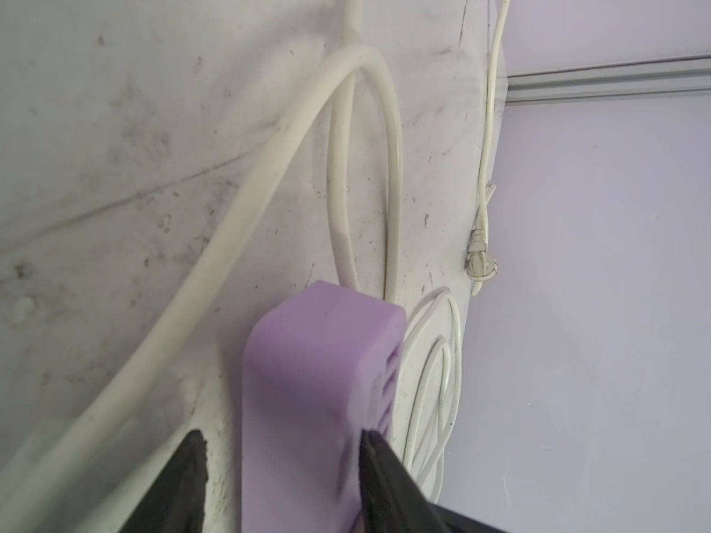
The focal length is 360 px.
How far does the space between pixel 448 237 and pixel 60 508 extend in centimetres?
34.1

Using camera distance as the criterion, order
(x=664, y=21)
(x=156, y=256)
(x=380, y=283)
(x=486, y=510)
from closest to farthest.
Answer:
(x=156, y=256)
(x=380, y=283)
(x=664, y=21)
(x=486, y=510)

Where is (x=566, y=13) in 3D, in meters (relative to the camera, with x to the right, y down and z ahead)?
(0.229, -0.265, 0.438)

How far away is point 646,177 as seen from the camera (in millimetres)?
544

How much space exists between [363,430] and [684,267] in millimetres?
585

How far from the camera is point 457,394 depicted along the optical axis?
45.4cm

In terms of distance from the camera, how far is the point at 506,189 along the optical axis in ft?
1.977

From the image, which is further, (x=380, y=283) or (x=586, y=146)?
(x=586, y=146)

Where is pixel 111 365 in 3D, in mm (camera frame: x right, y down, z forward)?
(-57, 22, 77)

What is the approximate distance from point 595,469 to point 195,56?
654mm

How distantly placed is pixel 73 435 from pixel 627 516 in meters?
0.665

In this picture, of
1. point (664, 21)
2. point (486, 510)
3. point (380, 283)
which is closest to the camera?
point (380, 283)

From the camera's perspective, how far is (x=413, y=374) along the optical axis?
33.1 centimetres

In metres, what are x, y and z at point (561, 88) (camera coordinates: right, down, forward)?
(0.284, -0.239, 0.563)

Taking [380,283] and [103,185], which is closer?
[103,185]

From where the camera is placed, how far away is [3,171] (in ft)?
0.169

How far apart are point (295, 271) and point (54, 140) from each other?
0.298 feet

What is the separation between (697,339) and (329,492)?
59.0 cm

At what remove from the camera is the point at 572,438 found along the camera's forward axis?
0.564 m

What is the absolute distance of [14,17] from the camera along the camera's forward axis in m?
0.049

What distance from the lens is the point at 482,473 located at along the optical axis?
0.602m

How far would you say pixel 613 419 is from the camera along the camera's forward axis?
54.9cm

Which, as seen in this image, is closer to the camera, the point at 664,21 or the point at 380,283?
the point at 380,283
